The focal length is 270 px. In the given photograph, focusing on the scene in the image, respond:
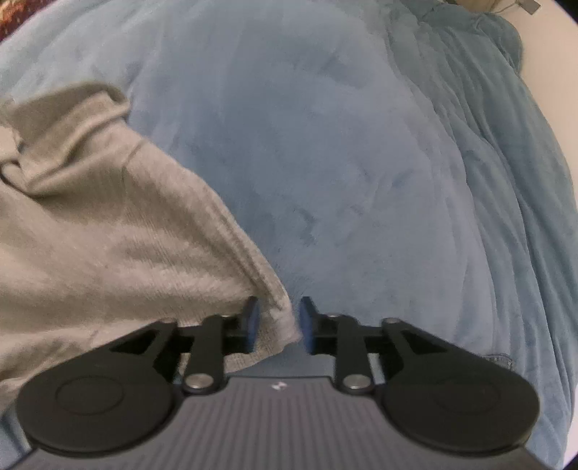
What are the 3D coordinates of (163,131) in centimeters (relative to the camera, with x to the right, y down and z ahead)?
(-10.6, -9.5, 19.3)

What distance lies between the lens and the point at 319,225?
19.7 cm

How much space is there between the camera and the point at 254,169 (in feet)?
0.648

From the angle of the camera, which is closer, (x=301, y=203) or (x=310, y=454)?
(x=310, y=454)

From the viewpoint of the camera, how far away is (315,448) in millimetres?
36

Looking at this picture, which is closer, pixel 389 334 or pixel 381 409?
pixel 381 409

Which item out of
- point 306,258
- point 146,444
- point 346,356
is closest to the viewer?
point 146,444

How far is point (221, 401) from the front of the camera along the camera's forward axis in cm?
4.8

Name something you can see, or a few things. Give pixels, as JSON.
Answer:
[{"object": "grey knitted sweater", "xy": [108, 235]}, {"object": "blue blanket", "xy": [361, 162]}, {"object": "pale wall", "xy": [563, 90]}]

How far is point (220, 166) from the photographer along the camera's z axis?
0.633 feet

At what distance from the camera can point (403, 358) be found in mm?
62

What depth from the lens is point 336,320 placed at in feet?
0.324

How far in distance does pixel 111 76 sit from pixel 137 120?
0.086 m

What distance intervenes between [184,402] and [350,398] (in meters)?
0.035

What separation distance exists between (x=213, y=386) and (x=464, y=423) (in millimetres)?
55

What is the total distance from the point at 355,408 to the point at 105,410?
5.2 cm

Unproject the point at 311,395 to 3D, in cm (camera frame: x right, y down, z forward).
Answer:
(0.5, 3.2, 5.1)

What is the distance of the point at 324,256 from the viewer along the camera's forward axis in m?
0.191
